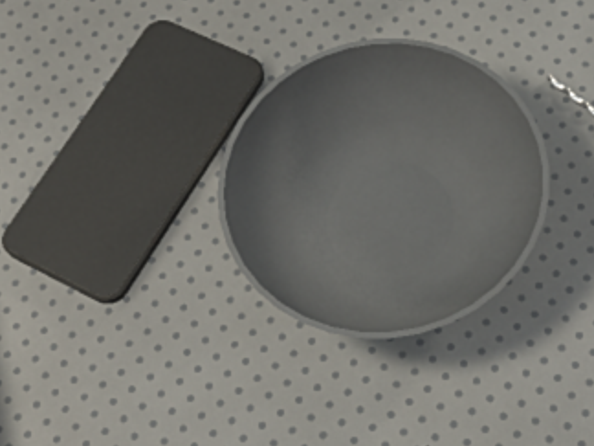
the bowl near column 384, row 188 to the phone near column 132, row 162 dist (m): 0.13
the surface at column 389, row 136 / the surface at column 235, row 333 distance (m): 0.13
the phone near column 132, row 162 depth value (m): 0.66
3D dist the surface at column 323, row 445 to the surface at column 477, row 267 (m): 0.11
